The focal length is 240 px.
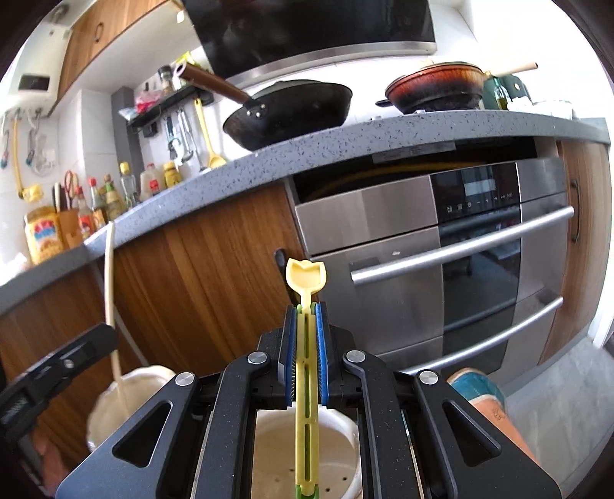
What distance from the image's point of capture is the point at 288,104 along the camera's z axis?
0.432 meters

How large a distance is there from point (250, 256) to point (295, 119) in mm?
332

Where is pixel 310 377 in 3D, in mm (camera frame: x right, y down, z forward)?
(1, 53, 91)

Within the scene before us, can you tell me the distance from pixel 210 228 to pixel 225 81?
0.866ft

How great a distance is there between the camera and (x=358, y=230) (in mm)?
322

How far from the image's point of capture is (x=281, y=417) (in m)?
0.109

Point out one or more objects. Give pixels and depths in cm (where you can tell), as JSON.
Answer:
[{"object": "perforated cream pot", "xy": [337, 453]}, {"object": "yellow tulip-topped utensil", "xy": [306, 276], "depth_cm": 14.3}]

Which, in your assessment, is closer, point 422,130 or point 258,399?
point 258,399

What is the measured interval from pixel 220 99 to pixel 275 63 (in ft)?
0.863

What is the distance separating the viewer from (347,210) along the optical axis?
12.41 inches

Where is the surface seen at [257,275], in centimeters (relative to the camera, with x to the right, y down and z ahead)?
(-7.6, 3.4, 35.2)

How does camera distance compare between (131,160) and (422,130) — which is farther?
(131,160)

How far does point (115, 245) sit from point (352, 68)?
0.950 meters

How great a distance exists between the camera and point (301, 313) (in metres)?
0.116

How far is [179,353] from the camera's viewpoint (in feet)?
1.387

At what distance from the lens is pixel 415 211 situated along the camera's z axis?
308 millimetres

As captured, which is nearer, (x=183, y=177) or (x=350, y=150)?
(x=350, y=150)

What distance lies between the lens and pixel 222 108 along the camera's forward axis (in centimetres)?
77.2
